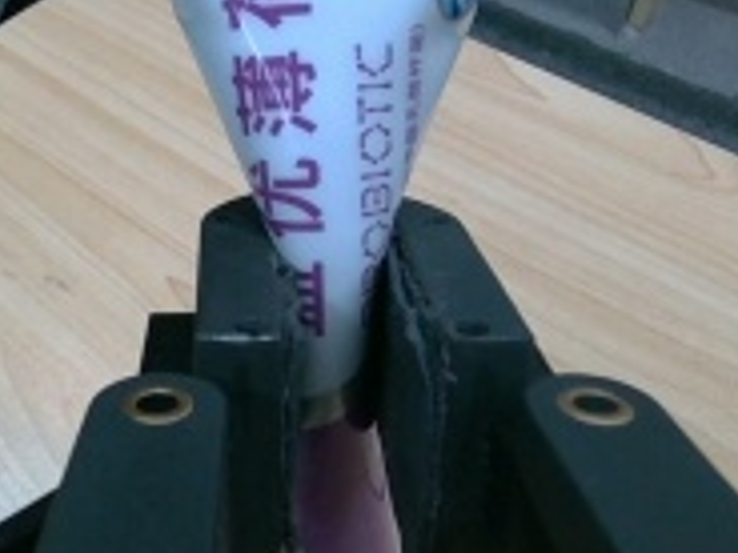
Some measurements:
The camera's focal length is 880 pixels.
<question>Does the point at (314, 166) sit beyond the 10 centimeters mark from the camera?</question>
<answer>no</answer>
<question>Check if the point at (26, 394) is closer to camera than the point at (270, 18).</question>
<answer>no</answer>
<question>Need the closer of the point at (687, 62) and the point at (411, 318) to the camera.</question>
<answer>the point at (411, 318)</answer>
<question>depth from camera for the point at (555, 498)</question>
<answer>6.7 centimeters</answer>
<question>Compute the norm of the vector from the point at (679, 302) to the point at (270, 18).</question>
<answer>26.3 centimeters</answer>
<question>Camera distance of the point at (679, 302)?</question>
<answer>31.1 centimeters</answer>
